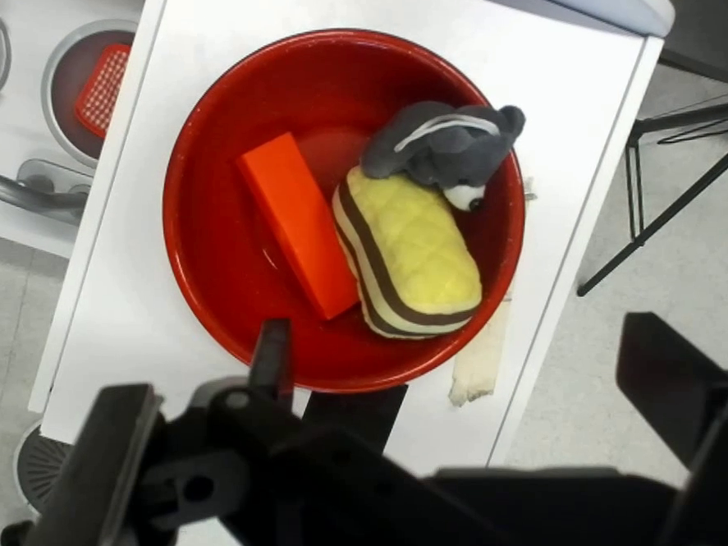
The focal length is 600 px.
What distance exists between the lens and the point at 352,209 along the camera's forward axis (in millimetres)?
278

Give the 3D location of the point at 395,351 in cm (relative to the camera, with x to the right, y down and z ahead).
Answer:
(1.5, 3.8, 29.2)

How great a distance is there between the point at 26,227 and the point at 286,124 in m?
0.503

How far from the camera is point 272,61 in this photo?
25.9 cm

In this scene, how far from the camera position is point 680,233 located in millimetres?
1267

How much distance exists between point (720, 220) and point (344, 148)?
121.4 centimetres

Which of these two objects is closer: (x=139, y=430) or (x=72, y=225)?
(x=139, y=430)

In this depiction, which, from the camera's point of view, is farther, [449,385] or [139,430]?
[449,385]

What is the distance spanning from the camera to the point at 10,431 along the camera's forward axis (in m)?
1.175

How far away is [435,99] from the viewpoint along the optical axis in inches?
10.93

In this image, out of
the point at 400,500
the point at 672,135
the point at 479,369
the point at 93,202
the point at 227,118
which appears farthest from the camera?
the point at 672,135

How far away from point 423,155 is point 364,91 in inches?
2.20

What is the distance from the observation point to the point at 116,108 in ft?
0.999

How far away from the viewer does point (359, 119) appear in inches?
12.23

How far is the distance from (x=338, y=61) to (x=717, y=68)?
341 millimetres

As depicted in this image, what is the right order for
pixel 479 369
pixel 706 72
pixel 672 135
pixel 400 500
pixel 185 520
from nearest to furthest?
pixel 400 500
pixel 185 520
pixel 479 369
pixel 706 72
pixel 672 135

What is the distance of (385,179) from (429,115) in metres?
0.036

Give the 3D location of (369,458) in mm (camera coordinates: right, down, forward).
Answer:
(1, 29, 93)

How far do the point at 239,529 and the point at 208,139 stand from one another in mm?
195

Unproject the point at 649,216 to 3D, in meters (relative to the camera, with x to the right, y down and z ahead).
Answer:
(0.580, -0.115, 1.239)

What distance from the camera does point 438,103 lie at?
0.266m

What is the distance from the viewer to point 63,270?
3.731 ft

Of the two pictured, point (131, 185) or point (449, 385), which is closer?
point (131, 185)
